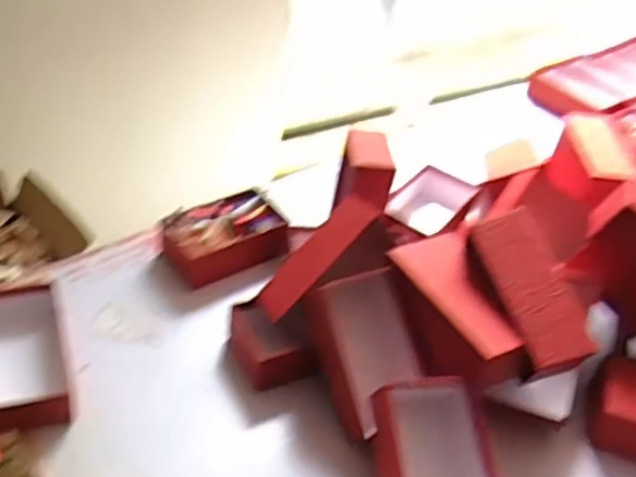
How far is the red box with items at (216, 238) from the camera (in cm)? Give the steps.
Endpoints: (167, 261), (281, 215)
Real size: about 16.2 cm
Apparent size = sqrt((281 - 167)^2 + (261 - 215)^2) = 123 px
Focal length: about 670 px
Depth = focal length * real size / apparent size = 670 * 16.2 / 123 = 88.2 cm
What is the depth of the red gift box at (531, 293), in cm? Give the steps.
Endpoints: (503, 213), (570, 368)
Real size: about 16.9 cm
Apparent size = sqrt((570 - 503)^2 + (368 - 213)^2) = 169 px
Depth = focal length * real size / apparent size = 670 * 16.9 / 169 = 67.0 cm
